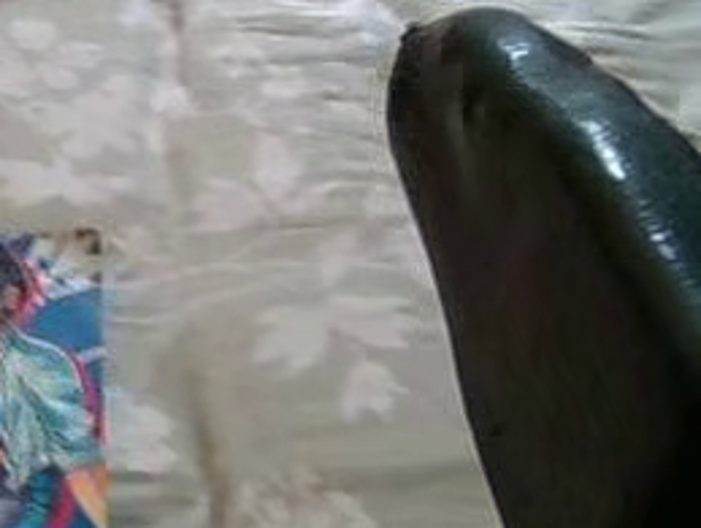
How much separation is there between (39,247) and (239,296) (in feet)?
0.302

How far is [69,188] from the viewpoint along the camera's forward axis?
1.676 feet

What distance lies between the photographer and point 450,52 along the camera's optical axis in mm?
90

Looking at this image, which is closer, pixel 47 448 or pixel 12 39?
pixel 47 448

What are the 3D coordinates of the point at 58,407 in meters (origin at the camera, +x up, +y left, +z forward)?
(-0.056, 0.115, 0.414)

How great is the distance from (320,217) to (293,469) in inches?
5.58

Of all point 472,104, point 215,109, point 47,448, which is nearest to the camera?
point 472,104

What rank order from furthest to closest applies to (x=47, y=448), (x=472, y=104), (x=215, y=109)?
(x=215, y=109) → (x=47, y=448) → (x=472, y=104)

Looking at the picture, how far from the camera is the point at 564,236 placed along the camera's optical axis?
7.2 centimetres

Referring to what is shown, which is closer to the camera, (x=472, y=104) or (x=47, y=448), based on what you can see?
(x=472, y=104)

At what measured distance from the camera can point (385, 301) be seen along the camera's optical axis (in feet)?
1.633

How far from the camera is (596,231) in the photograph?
0.069 meters

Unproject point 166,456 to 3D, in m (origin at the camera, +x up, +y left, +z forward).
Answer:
(-0.076, 0.074, 0.425)

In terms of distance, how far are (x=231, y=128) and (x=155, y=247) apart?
0.314 ft

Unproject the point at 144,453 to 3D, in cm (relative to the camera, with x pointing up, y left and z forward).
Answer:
(-7.5, 8.2, 42.3)

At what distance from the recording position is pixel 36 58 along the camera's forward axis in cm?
57.4

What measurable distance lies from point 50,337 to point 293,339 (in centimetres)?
10.5

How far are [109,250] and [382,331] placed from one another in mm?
129

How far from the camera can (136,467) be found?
418 mm

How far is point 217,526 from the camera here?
41.0 cm

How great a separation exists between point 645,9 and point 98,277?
1.340 ft

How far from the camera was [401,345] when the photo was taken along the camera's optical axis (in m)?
0.482

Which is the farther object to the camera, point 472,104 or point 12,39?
point 12,39
